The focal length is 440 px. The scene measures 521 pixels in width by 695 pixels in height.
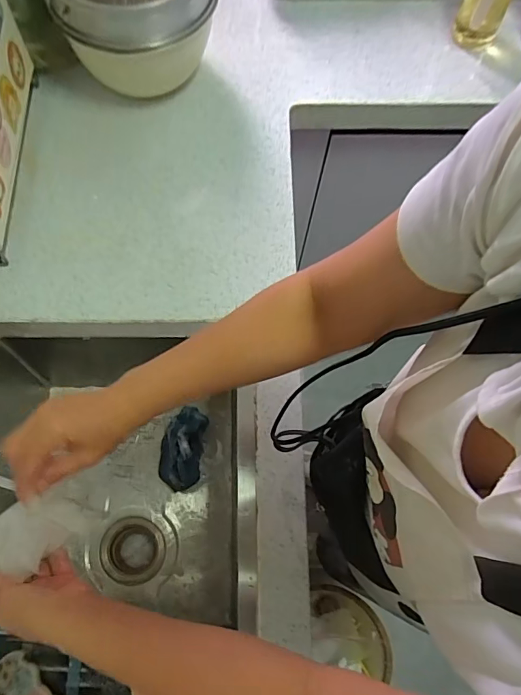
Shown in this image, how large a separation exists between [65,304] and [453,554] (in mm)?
606

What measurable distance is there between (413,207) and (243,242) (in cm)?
44.4

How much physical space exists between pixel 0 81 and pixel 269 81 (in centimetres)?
44.1

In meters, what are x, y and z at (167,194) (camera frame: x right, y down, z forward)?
(-0.158, -0.232, 0.776)

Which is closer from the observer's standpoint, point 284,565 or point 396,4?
point 284,565

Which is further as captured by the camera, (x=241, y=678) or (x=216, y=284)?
(x=216, y=284)

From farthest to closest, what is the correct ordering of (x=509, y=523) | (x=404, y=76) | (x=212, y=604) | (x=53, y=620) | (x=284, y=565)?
(x=404, y=76)
(x=212, y=604)
(x=284, y=565)
(x=53, y=620)
(x=509, y=523)

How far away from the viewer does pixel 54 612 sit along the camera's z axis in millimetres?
323

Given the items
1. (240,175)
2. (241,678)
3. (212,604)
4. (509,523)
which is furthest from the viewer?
(240,175)

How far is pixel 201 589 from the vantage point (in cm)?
67.2

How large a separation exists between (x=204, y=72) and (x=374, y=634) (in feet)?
3.819

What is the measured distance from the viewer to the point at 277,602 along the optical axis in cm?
50.4

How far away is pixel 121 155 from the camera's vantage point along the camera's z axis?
0.786 metres

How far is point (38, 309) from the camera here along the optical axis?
2.155 feet

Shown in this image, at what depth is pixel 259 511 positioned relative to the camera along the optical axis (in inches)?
21.83

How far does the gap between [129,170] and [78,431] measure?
1.799ft

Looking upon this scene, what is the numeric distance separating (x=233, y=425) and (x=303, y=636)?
38.9 cm

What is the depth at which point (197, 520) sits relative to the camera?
0.723 m

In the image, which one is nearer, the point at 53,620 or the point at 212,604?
the point at 53,620

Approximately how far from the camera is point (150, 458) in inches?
29.61

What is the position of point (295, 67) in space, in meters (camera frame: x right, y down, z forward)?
(0.052, -0.479, 0.925)

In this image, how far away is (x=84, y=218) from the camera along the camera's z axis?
732 mm

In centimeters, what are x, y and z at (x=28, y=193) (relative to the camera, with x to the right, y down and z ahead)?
(-37.9, -23.4, 75.2)
